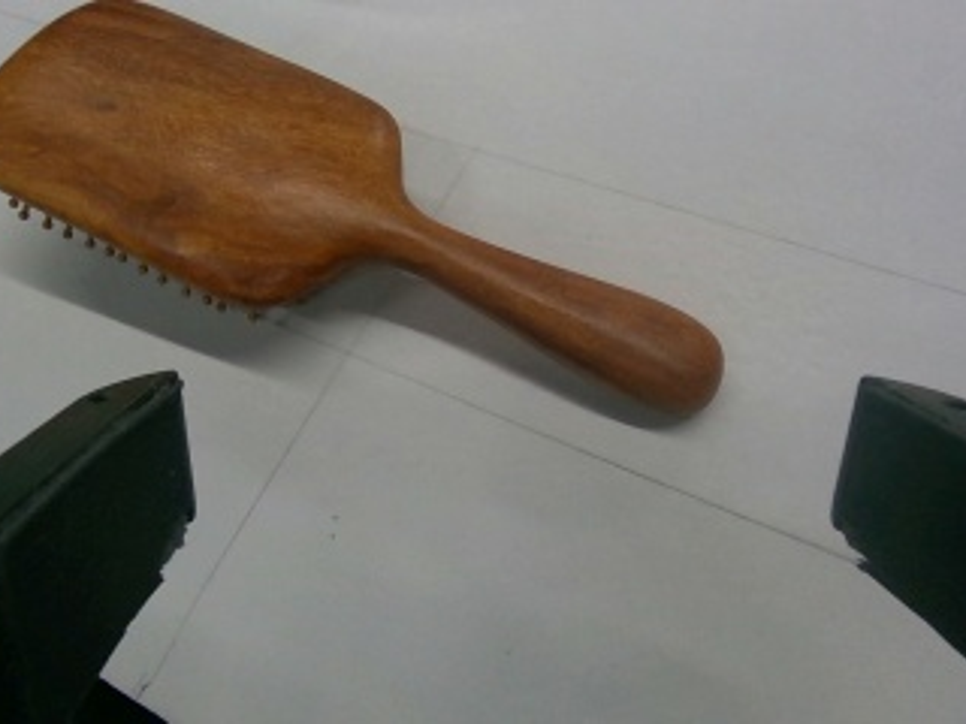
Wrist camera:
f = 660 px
Width of the hairbrush handle please.

22 mm

longest dimension the hairbrush handle

98 mm

What is the distance between the camera and the brush?

191 mm

